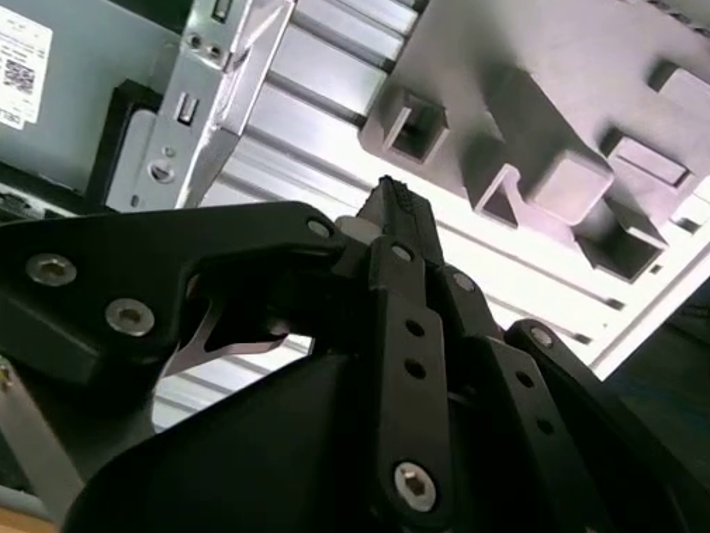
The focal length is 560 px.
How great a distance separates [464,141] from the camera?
36.0 centimetres

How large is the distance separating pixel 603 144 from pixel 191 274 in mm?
333

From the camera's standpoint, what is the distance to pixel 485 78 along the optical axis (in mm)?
337

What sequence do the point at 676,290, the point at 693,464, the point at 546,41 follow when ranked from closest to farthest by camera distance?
the point at 546,41
the point at 676,290
the point at 693,464

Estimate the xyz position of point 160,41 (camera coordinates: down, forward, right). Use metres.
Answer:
(-0.077, 0.188, -0.067)

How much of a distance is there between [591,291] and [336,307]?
0.366m

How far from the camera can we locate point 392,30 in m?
0.330

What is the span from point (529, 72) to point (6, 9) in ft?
0.888

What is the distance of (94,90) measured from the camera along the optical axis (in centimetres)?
19.9

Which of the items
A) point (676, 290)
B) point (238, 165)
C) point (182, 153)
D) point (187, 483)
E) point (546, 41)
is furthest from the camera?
point (676, 290)

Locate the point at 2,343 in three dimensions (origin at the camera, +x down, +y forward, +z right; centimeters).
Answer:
(1.0, 7.3, -4.6)

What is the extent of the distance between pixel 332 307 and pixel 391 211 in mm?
42

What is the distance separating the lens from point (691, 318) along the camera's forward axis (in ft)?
4.384

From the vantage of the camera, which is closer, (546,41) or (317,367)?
(317,367)

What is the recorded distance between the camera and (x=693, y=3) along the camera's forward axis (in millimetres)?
308

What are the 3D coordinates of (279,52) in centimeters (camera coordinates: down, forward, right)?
(-13.2, 34.0, -4.7)

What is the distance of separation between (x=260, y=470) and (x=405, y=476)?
17 millimetres

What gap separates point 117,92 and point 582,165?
17.5cm

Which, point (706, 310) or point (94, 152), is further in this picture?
point (706, 310)

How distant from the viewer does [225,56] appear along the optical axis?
0.177 meters

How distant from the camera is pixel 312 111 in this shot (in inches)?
14.16

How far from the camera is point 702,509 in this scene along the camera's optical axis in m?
0.088

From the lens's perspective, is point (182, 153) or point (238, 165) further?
point (238, 165)
